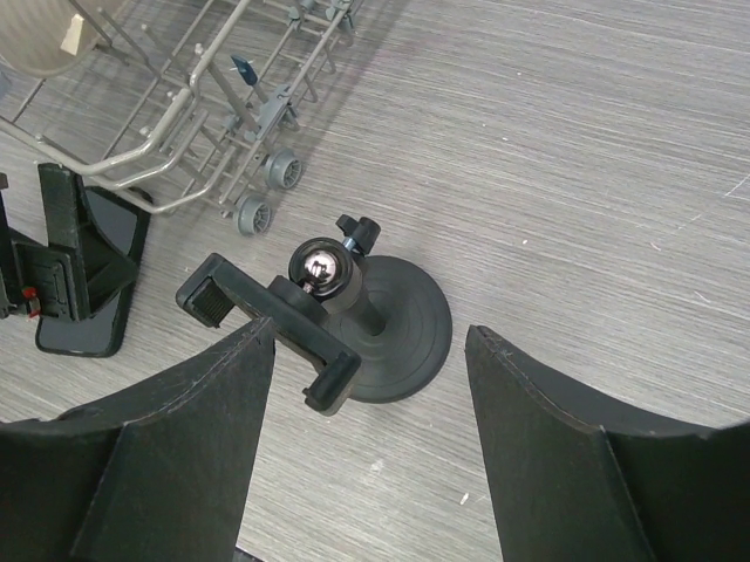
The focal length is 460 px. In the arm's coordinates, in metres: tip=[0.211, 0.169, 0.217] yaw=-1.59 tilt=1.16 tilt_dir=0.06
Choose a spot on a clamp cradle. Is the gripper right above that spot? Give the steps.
Clamp cradle: at (381, 348)
Where the gripper would land: (414, 379)
Offset right in the image ≈ -0.023 m
Offset up in the image ≈ 0.023 m
Image right, in the arm's axes = (cos(yaw), sin(yaw)) = (cos(-1.59), sin(-1.59)) = (-0.019, -1.000)
Image up, in the arm's axes = (-sin(yaw), cos(yaw)) = (1.000, -0.019)
Move = offset right × image right + offset up × image up = -0.023 × (-0.019, -1.000) + 0.023 × (1.000, -0.019) = (0.023, 0.023) m
New position = tip + move = (0.211, 0.169) + (0.023, 0.023) = (0.234, 0.192) m
Distance to move = √(0.023² + 0.023²) = 0.033 m
Lined up (within 0.02 m)? 0.033 ≥ 0.02, so no
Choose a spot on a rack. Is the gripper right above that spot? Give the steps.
Rack: at (152, 75)
Where the gripper would land: (414, 379)
Offset right in the image ≈ -0.251 m
Offset up in the image ≈ 0.289 m
Image right, in the arm's axes = (cos(yaw), sin(yaw)) = (cos(-1.59), sin(-1.59)) = (-0.019, -1.000)
Image up, in the arm's axes = (-sin(yaw), cos(yaw)) = (1.000, -0.019)
Move = offset right × image right + offset up × image up = -0.251 × (-0.019, -1.000) + 0.289 × (1.000, -0.019) = (0.294, 0.246) m
New position = tip + move = (0.211, 0.169) + (0.294, 0.246) = (0.505, 0.415) m
Distance to move = √(0.294² + 0.246²) = 0.383 m
Lined up (within 0.02 m)? 0.383 ≥ 0.02, so no
